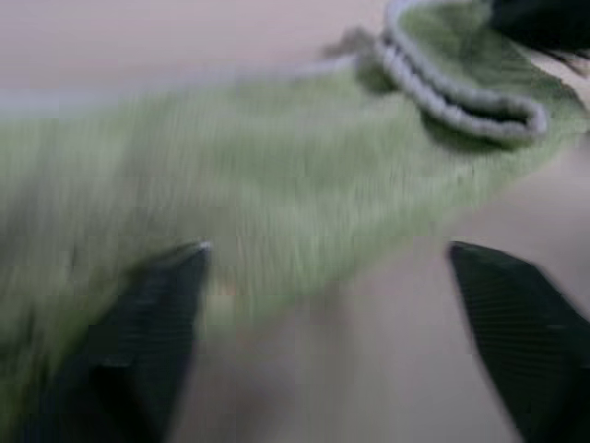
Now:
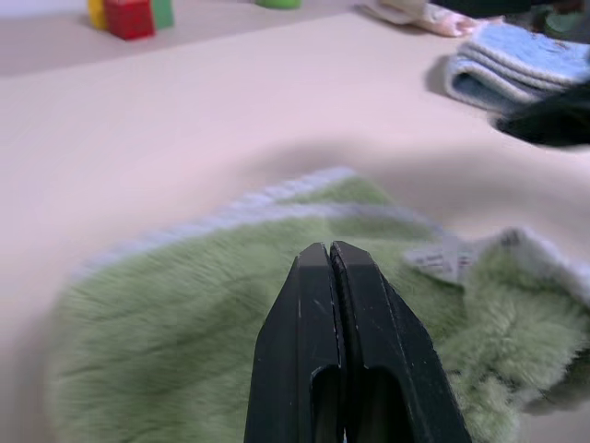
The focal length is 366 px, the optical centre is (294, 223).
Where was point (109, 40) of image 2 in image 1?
out of view
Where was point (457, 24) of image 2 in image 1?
out of view
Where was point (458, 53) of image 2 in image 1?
out of view
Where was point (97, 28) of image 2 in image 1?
out of view
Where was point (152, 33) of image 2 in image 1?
out of view
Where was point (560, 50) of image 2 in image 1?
out of view
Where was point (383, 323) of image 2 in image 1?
on the gripper
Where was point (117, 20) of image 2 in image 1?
out of view
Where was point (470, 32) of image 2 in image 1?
out of view
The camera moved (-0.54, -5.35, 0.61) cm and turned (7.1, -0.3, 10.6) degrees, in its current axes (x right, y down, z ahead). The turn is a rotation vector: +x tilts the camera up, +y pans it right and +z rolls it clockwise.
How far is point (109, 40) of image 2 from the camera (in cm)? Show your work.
In image 1: out of view, so can't triangulate
Estimated depth: about 40.6 cm
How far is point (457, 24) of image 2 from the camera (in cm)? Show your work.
In image 1: out of view, so can't triangulate
Estimated depth: about 50.4 cm
